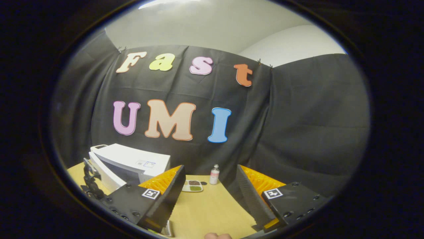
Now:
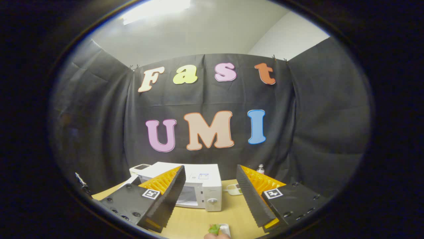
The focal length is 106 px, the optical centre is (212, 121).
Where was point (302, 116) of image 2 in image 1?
[271, 123]
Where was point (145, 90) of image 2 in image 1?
[122, 71]
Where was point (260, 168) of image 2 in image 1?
[215, 169]
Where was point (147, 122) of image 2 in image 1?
[114, 103]
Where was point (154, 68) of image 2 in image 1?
[138, 52]
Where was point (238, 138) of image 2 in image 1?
[197, 134]
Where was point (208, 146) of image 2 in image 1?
[165, 135]
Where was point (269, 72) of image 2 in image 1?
[248, 74]
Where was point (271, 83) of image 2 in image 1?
[246, 85]
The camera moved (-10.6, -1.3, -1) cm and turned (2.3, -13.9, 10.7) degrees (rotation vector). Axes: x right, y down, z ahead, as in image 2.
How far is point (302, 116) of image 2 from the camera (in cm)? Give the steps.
Match in image 1: (271, 123)
Lens distortion: too large to triangulate
Estimated depth ≈ 72.3 cm
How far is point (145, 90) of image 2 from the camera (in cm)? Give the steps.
Match in image 1: (122, 71)
Lens distortion: too large to triangulate
Estimated depth ≈ 81.8 cm
